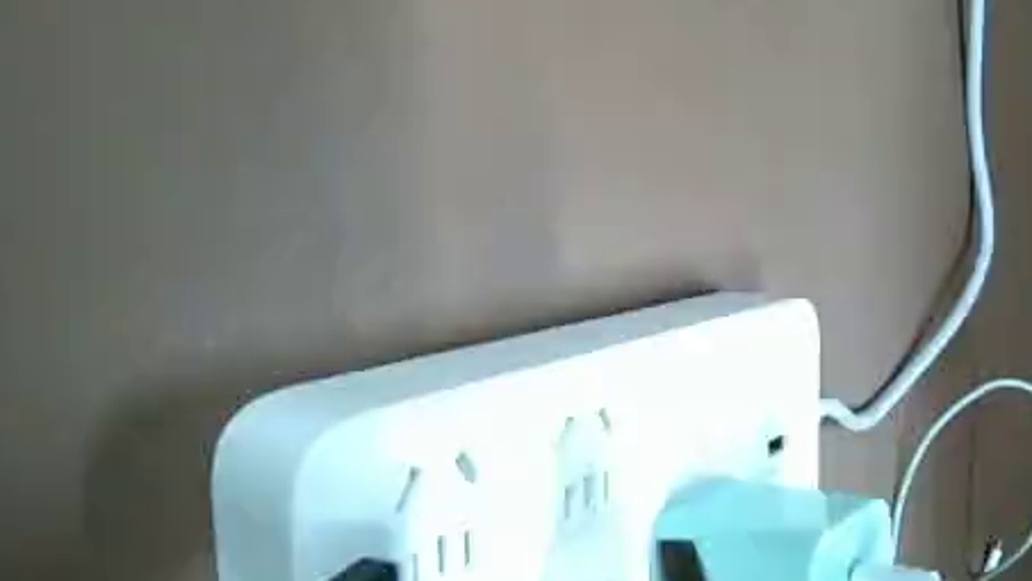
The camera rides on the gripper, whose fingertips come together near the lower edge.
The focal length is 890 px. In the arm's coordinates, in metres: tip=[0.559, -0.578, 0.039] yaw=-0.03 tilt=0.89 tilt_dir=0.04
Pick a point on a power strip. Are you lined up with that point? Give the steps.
Power strip: at (545, 486)
Where the gripper would land if lowered straight down: (460, 558)
Gap right in the image ≈ 0.024 m
Gap up in the image ≈ 0.009 m
Image right, in the arm's axes = (cos(yaw), sin(yaw)) = (cos(-0.03), sin(-0.03)) = (1.000, -0.030)
Image up, in the arm's axes = (-sin(yaw), cos(yaw)) = (0.030, 1.000)
Move = gap right * image right + gap up * image up = 0.024 * (1.000, -0.030) + 0.009 * (0.030, 1.000) = (0.024, 0.008) m
Goal = tip + move = (0.559, -0.578) + (0.024, 0.008) = (0.583, -0.570) m
Length of the move = sqrt(0.024^2 + 0.008^2) = 0.025 m
Lined up (within 0.02 m)? 0.025 >= 0.02, so no
